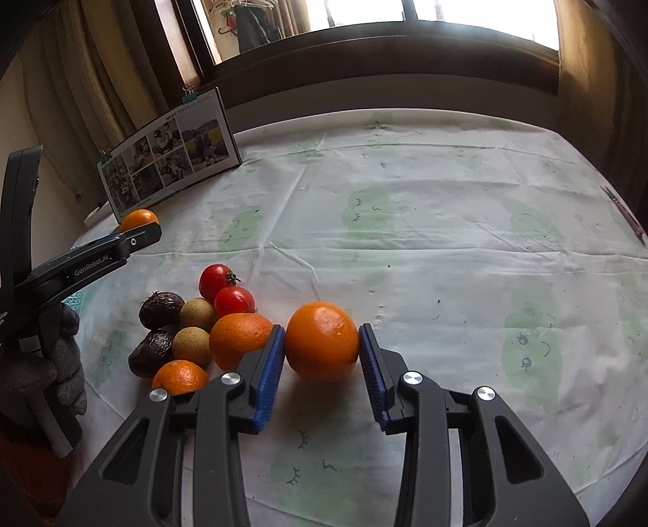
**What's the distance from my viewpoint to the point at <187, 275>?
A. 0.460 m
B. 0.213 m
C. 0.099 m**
B

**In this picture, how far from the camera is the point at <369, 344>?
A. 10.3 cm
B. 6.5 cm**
A

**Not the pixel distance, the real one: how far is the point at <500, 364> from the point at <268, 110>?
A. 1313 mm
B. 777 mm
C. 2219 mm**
B

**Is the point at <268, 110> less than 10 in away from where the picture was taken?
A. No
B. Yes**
A

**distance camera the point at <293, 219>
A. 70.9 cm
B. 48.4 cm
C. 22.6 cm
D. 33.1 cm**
C

